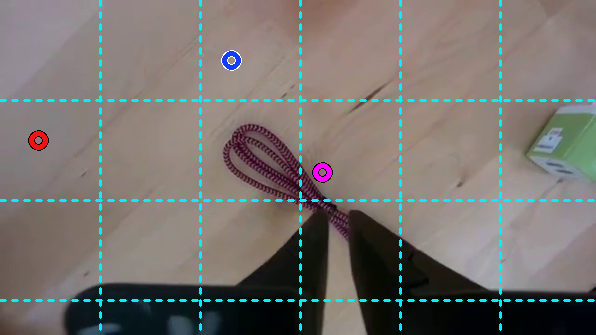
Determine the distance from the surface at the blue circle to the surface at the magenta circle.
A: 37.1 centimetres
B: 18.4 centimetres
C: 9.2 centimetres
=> C: 9.2 centimetres
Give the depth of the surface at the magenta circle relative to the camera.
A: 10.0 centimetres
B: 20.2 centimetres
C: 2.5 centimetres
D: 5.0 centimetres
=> B: 20.2 centimetres
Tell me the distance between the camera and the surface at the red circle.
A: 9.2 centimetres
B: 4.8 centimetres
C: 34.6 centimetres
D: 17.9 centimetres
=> D: 17.9 centimetres
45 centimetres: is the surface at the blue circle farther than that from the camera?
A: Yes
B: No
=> B: No
